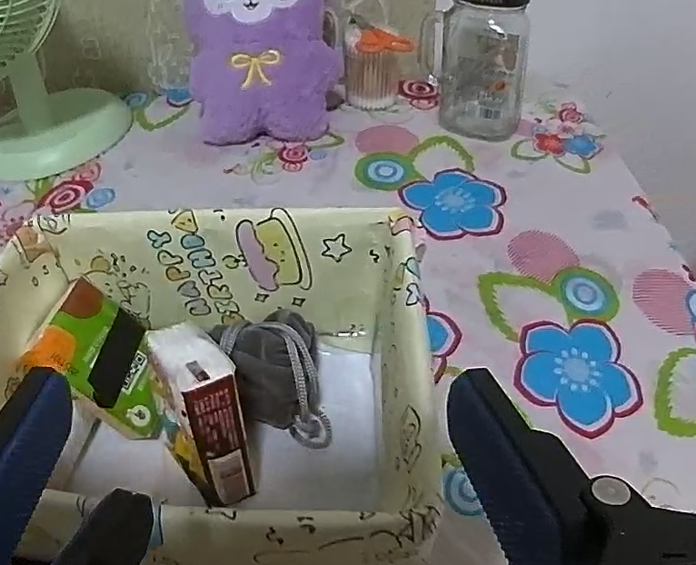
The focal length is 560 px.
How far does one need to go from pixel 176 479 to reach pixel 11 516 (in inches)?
7.31

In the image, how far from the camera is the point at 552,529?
0.247ft

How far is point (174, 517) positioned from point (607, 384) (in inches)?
9.92

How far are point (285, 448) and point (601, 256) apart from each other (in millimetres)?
261

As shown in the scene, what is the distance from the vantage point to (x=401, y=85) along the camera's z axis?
57.9 centimetres

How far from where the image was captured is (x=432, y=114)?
1.737 ft

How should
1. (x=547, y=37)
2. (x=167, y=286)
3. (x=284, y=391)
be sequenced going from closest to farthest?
(x=284, y=391) → (x=167, y=286) → (x=547, y=37)

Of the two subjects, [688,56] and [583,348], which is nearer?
[583,348]

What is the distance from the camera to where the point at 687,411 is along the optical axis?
28.2 cm

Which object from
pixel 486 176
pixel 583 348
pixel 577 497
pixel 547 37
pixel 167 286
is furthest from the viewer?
pixel 547 37

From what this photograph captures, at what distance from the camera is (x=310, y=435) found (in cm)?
27.2

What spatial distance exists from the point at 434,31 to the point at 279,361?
0.46 m

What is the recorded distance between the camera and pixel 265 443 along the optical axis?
0.881 feet

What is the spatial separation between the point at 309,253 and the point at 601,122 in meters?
0.54

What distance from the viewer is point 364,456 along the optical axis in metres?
0.27

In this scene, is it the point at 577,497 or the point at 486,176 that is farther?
the point at 486,176

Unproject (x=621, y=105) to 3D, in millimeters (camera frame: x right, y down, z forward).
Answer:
(354, -210, 626)

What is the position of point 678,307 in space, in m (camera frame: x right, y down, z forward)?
(0.231, 0.023, 0.340)

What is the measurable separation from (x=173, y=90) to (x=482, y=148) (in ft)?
1.16

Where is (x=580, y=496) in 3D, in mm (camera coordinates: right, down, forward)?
(38, 34, 79)

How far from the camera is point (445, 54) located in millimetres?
464

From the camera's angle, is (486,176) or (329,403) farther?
(486,176)

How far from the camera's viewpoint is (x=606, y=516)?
2.88 inches
